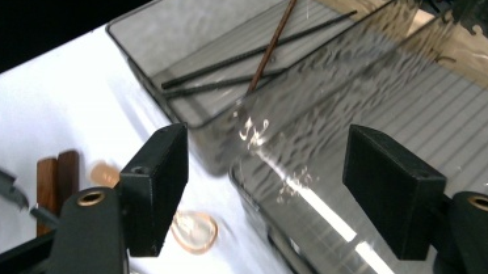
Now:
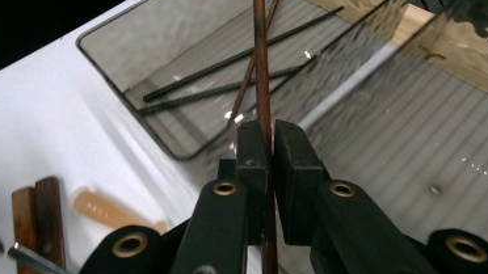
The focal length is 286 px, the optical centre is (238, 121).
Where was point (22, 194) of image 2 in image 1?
[47, 164]
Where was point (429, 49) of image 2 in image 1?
[439, 51]
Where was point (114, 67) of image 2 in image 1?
[137, 55]
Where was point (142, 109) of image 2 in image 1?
[162, 94]
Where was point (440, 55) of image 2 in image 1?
[449, 58]
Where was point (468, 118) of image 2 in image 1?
[475, 118]
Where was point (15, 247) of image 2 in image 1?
[36, 207]
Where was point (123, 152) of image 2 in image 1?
[140, 133]
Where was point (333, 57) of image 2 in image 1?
[340, 50]
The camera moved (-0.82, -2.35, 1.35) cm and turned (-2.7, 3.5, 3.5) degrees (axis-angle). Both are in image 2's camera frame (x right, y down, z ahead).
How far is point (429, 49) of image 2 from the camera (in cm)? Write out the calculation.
Match in image 1: (439, 51)
Lens distortion: small
Without the rotation = (439, 51) rotated by (2.7, -3.5, -3.5) degrees = (412, 28)
Disparity in y = 28 − 49 = -21 px
Pixels from centre = 28 − 121 = -93 px
Depth = (focal length × move down − pixels from centre × move ahead) ÷ disparity = (286 × (-2.35) − (-93) × 1.35) ÷ (-21) = (-672.1 − (-125.55)) ÷ (-21) = -546.55 ÷ (-21) = 26.0 cm
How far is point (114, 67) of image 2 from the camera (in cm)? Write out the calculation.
Match in image 1: (137, 55)
Lens distortion: small
Without the rotation = (137, 55) rotated by (2.7, -3.5, -3.5) degrees = (111, 46)
Disparity in y = 46 − 67 = -21 px
Pixels from centre = 46 − 121 = -75 px
Depth = (focal length × move down − pixels from centre × move ahead) ÷ disparity = (286 × (-2.35) − (-75) × 1.35) ÷ (-21) = (-672.1 − (-101.25)) ÷ (-21) = -570.85 ÷ (-21) = 27.2 cm
